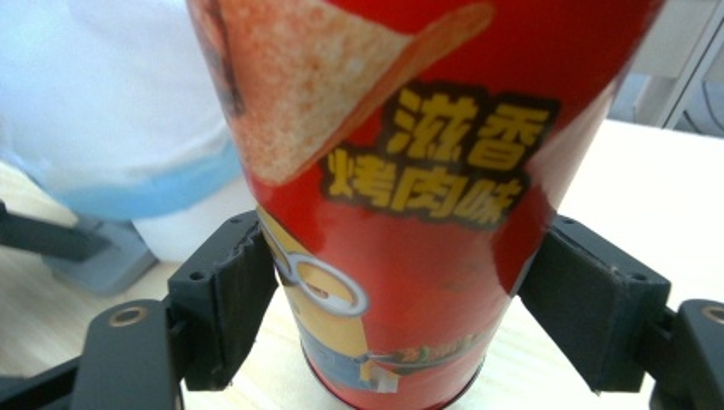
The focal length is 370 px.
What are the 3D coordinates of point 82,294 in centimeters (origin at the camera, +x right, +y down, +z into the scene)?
(-16.6, 5.4, 22.0)

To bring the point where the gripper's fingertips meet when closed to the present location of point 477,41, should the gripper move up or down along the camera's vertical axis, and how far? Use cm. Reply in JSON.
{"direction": "up", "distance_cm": 2.2}

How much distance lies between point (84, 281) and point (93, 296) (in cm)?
1.1

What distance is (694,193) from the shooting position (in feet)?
0.89

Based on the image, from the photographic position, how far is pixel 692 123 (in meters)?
1.53

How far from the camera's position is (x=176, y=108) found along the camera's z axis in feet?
0.50

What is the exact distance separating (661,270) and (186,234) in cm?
27.9

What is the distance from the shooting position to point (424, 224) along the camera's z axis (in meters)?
0.05

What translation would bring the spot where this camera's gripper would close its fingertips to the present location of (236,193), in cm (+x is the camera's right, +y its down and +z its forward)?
(-8.1, -1.3, 10.1)

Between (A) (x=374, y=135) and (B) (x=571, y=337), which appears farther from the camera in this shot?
(B) (x=571, y=337)

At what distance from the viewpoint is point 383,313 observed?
66mm

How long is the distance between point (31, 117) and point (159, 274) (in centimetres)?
11.7

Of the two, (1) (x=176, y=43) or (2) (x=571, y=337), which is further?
(1) (x=176, y=43)

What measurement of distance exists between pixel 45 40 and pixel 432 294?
0.477 feet

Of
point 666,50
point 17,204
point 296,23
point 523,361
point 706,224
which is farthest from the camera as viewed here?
point 666,50

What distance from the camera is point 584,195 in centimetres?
27.2

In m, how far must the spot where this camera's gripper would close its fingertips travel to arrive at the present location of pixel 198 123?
0.10

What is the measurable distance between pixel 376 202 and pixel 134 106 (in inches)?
5.42

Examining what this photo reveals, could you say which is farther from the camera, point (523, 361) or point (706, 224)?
point (706, 224)

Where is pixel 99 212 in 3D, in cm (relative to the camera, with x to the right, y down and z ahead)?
(-13.8, 0.4, 19.4)

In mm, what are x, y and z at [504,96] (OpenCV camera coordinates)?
(15, -11, 38)

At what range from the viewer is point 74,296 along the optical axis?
8.61 inches

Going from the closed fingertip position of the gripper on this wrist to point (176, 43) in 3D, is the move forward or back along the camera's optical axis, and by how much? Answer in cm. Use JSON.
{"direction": "forward", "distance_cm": 2.2}

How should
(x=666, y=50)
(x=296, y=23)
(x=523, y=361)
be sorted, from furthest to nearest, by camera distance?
1. (x=666, y=50)
2. (x=523, y=361)
3. (x=296, y=23)

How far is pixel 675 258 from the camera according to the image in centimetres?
22.5

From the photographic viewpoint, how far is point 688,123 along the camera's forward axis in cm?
153.6

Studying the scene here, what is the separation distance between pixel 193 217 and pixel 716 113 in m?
2.15
